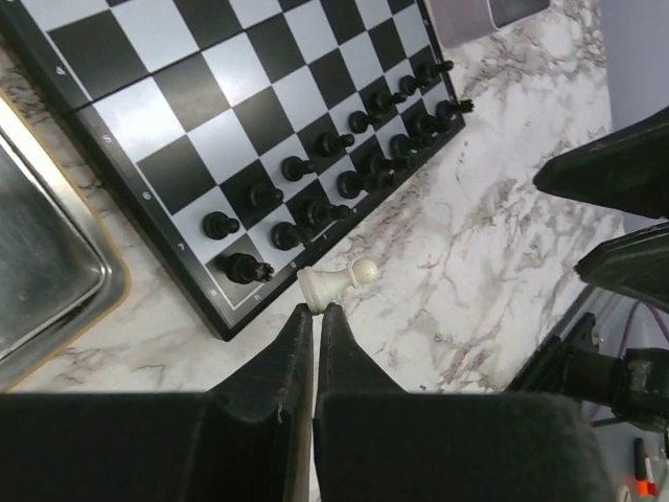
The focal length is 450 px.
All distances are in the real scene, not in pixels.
Input: How much is the distance from pixel <208, 163> to pixel <192, 298>?
Output: The direct distance between pixel <208, 163> and pixel <192, 298> works out to 7.5 centimetres.
Input: distance from camera to pixel <443, 78>?
Output: The range from the camera to pixel <443, 78> is 37.9 centimetres.
Input: Which of pixel <569, 321> and pixel <208, 163> is at the greater distance from the camera?
Output: From the camera's viewpoint, the farther of pixel <569, 321> and pixel <208, 163> is pixel <569, 321>.
Input: Tell me the distance between the camera and pixel <620, 413>.
Output: From the lens, pixel <620, 413> is about 51.1 centimetres away.
Input: How far is pixel <353, 136> from me, looking through this camera?
Output: The z-distance from the camera to pixel <353, 136> is 28.9 centimetres.
Input: how far apart pixel <620, 413> and pixel <228, 49>
Output: A straight line from pixel <620, 413> to pixel <228, 49> would be 55.5 centimetres long.
Input: How far from the camera would you say pixel <192, 298> is?
Output: From the lens, pixel <192, 298> is about 25.2 centimetres away.
Input: Now find how far pixel <443, 78> is from pixel <353, 136>.
Output: Pixel <443, 78> lies at a distance from pixel <353, 136> of about 13.9 centimetres.
